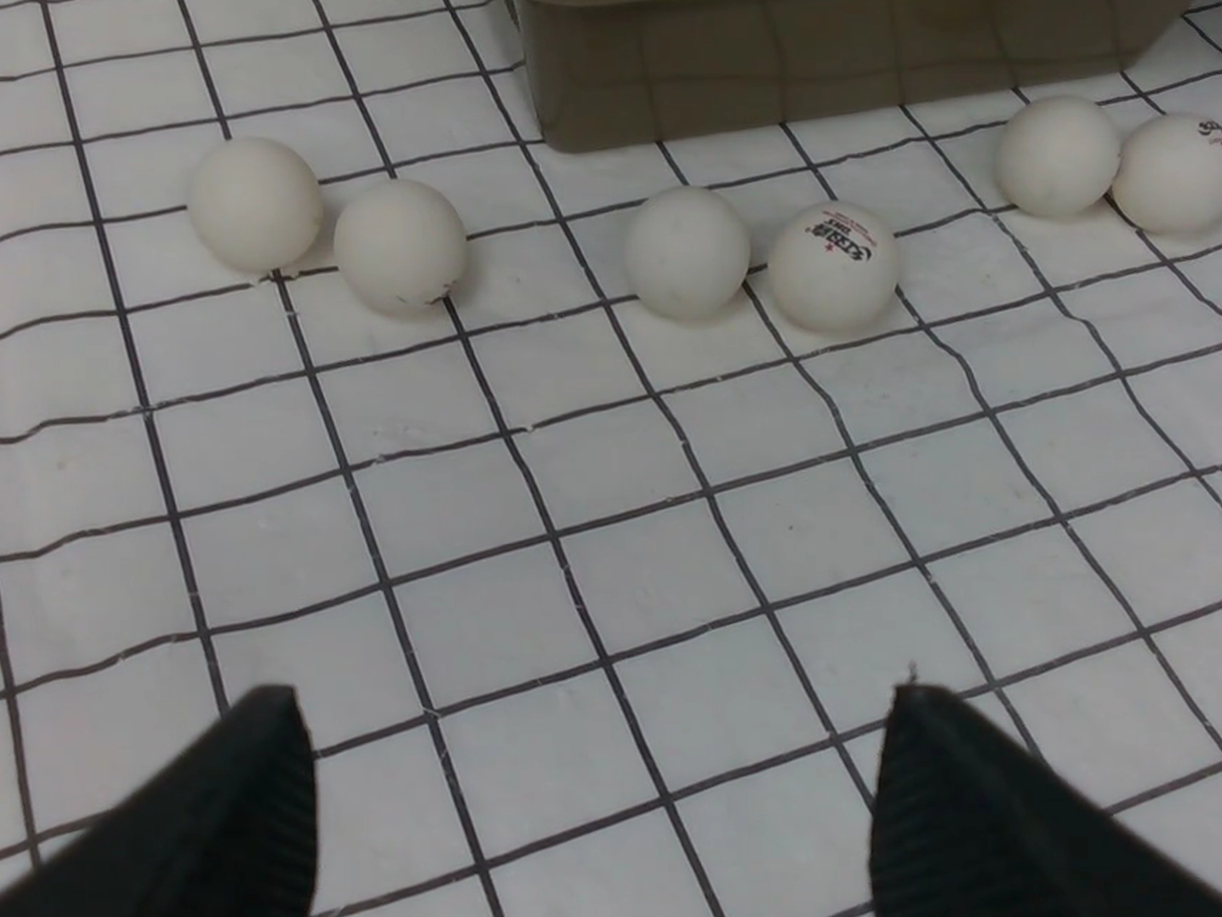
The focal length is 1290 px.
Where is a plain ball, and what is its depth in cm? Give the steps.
Location: (251, 199)
Edges: (221, 144), (289, 263)
Apparent span = sqrt((289 - 221)^2 + (263 - 144)^2) = 137 px
Physical span ≈ 4.1 cm
Depth = focal length * physical span / apparent span = 1290 * 4.1 / 137 = 38.6 cm
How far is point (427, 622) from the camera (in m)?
0.345
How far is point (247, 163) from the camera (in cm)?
39.3
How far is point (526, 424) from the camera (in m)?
0.387
